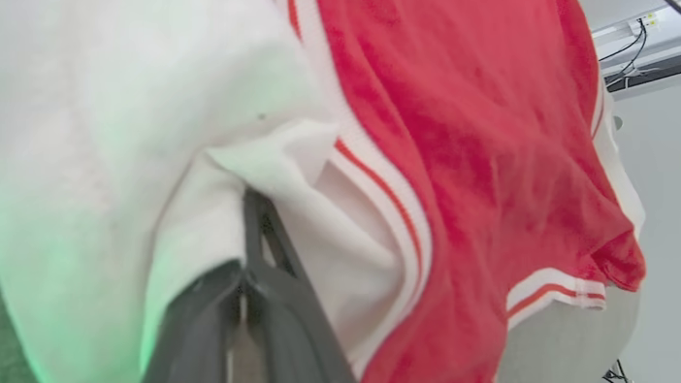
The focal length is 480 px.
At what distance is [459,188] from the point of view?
168 mm

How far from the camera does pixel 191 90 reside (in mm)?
83

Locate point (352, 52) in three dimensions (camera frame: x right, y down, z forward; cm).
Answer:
(0.3, -3.8, 13.0)

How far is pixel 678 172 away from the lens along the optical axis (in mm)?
1181

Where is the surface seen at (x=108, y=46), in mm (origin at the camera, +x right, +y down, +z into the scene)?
(-41, -26, 77)

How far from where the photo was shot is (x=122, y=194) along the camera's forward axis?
77 millimetres

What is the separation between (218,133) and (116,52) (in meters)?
0.024

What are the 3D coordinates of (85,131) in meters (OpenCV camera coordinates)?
(-0.043, -0.010, 0.074)

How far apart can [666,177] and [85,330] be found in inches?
53.11

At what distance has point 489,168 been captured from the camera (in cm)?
17.8

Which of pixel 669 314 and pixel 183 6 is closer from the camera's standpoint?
pixel 183 6

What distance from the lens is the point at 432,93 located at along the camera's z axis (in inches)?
6.06

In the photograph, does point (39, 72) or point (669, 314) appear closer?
point (39, 72)

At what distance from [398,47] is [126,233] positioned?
10.2cm

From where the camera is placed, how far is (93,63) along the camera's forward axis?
7.5 cm

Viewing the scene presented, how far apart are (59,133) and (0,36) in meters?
0.018

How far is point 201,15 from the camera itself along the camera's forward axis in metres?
0.084

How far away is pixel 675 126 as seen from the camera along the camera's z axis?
119.0cm

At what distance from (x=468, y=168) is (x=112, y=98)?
0.410 feet
